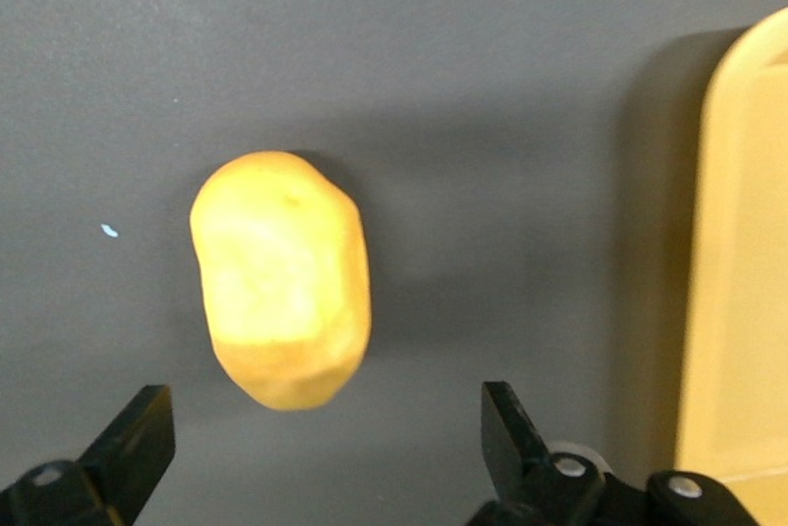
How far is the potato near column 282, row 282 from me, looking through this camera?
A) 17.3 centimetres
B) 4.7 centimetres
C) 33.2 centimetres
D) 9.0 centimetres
A)
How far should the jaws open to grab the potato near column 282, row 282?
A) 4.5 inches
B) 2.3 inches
B)
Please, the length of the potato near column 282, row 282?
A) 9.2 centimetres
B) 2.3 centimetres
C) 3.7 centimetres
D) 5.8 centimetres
A)
